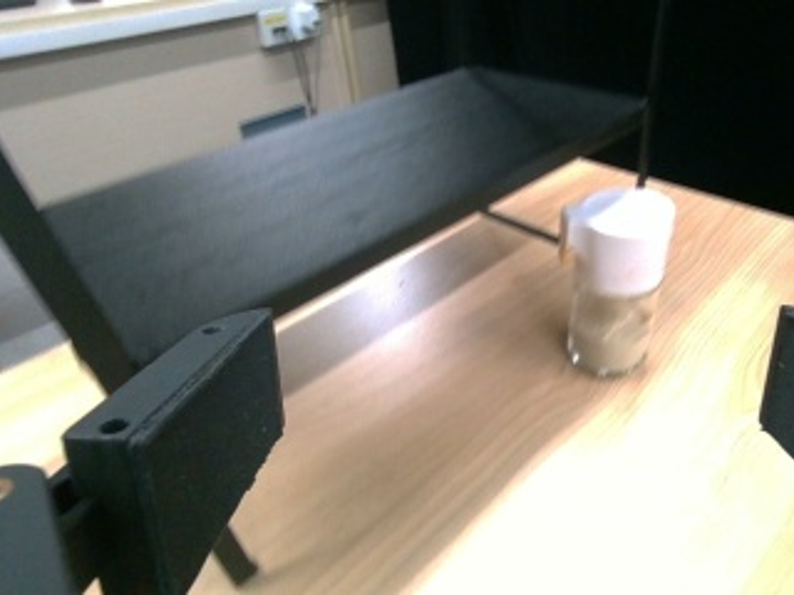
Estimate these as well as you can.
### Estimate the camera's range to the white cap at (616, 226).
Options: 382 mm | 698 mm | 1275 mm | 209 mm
382 mm

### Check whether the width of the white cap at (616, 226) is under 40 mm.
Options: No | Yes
No

